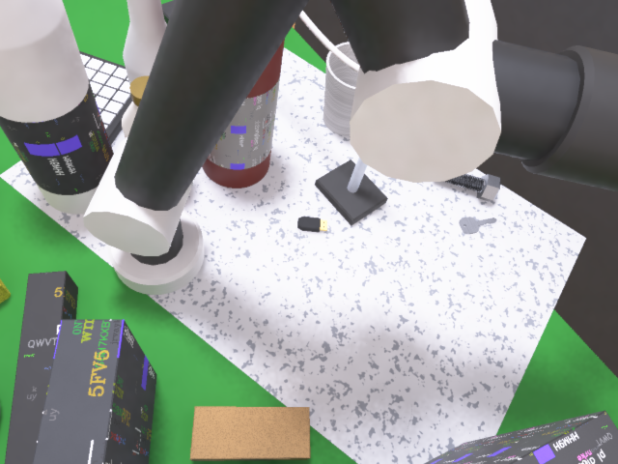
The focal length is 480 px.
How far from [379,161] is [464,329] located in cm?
35.0

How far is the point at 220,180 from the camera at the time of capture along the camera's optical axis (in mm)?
583

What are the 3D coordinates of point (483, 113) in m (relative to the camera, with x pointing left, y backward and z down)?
(-0.081, -0.222, -0.055)

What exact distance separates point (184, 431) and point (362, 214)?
310 millimetres

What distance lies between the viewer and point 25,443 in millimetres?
393

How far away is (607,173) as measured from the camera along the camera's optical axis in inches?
9.90

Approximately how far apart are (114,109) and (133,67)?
0.478 ft

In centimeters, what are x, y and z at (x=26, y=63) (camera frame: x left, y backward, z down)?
(21.5, -36.4, -12.9)

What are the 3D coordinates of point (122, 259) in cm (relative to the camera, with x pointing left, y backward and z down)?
(19.2, -49.1, 2.8)

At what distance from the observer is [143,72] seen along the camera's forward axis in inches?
18.83

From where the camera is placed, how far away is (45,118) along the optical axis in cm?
41.3

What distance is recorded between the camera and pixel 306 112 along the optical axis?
2.203ft

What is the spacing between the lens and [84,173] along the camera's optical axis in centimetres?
49.3

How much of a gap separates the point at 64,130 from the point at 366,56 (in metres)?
0.325

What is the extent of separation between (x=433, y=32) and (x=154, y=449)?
1.385ft

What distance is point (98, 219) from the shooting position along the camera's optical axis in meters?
0.397

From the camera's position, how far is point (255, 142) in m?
0.527

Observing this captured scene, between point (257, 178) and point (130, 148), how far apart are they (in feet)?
0.850
